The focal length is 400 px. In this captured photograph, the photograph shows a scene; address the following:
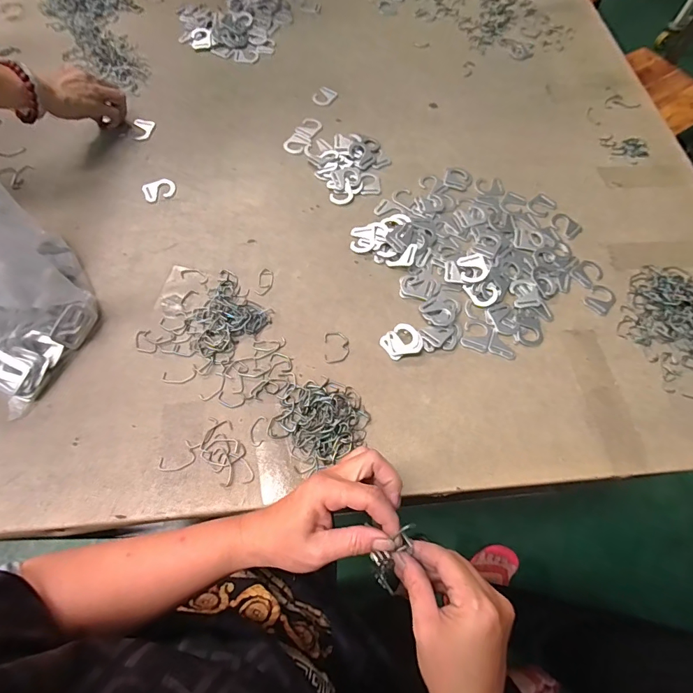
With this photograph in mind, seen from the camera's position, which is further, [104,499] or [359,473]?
[104,499]

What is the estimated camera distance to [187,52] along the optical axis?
76.1cm

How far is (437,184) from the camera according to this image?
0.634 meters

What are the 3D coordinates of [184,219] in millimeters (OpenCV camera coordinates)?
(-234, -183, 582)

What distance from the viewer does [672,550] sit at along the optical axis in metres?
1.152

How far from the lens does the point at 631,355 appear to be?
0.519 m

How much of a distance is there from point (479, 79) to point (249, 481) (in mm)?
800

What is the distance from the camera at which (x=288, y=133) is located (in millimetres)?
678

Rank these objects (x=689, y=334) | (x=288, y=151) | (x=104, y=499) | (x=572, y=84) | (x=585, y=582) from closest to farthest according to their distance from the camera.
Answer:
(x=104, y=499)
(x=689, y=334)
(x=288, y=151)
(x=572, y=84)
(x=585, y=582)

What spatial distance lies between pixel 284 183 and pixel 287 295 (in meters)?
0.206

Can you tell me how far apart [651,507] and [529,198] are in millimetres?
1089

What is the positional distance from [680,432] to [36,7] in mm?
1329

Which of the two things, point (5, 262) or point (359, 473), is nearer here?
point (359, 473)

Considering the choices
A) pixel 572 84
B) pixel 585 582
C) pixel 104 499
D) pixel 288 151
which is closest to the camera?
pixel 104 499

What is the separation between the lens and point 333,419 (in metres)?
0.455

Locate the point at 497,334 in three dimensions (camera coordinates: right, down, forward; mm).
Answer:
(196, -16, 523)

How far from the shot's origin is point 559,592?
111.0cm

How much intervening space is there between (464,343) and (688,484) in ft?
3.903

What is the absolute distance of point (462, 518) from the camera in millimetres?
1226

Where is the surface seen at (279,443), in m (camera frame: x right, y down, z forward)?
(-0.075, 0.109, 0.451)

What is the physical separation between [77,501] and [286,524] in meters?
0.265

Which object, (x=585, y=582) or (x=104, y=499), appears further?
(x=585, y=582)

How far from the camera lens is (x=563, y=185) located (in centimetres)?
65.2
